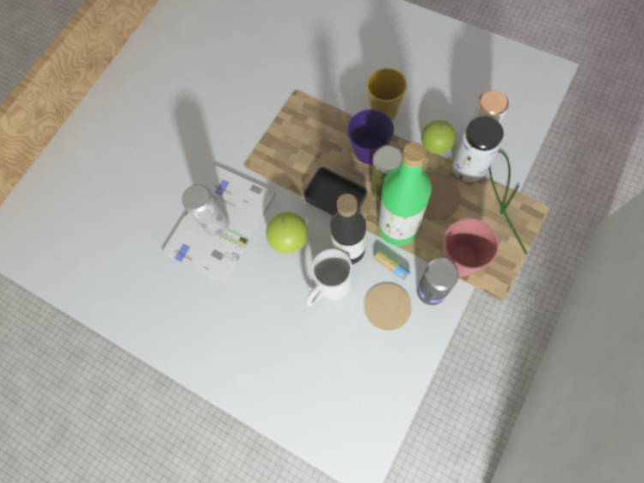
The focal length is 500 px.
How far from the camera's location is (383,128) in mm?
986

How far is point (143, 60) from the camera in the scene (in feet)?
3.731

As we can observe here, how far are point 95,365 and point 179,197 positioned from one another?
814 millimetres

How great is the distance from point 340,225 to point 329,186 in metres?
0.225

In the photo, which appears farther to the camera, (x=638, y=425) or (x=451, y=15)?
(x=451, y=15)

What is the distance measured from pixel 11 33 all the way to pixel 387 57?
1.702 meters

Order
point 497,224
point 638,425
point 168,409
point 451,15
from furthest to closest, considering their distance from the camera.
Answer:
point 451,15 → point 168,409 → point 497,224 → point 638,425

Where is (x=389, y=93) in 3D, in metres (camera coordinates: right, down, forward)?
(0.140, -0.305, 1.031)

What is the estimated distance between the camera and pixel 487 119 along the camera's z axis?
0.873 meters

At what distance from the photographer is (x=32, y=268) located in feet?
3.261

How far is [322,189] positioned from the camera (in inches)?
39.39

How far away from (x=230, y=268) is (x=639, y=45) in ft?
5.548

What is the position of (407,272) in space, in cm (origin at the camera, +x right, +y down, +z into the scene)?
(15.6, 5.6, 91.9)

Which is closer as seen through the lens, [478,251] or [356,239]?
[356,239]

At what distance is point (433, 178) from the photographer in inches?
38.99

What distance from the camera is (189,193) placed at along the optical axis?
86.3cm

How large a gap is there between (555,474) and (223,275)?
770 millimetres

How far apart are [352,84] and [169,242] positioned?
0.510m

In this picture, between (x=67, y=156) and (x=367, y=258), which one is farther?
(x=67, y=156)

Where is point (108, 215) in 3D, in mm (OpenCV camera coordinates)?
(-437, -54, 1020)

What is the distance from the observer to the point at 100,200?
1032 millimetres

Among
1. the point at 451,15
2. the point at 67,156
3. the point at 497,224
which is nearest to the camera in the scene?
the point at 497,224

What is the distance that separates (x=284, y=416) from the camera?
0.874 metres
